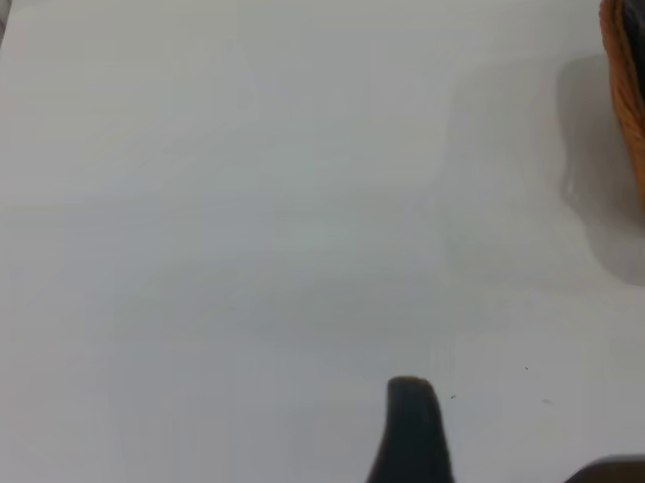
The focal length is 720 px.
> Distance, the spot at x=588, y=270 to the spot at x=592, y=462? Answer in metres.
0.125
> As seen in the photo, which lies farther from the camera: the spot at x=463, y=296 or the spot at x=24, y=147?
spot at x=24, y=147
> Measure the straight-line distance from the spot at x=110, y=378 to the spot at x=463, y=296. Answer in metres.
0.231
> Give the depth of the spot at x=551, y=95 relative to the camera. Answer in metres.
0.550
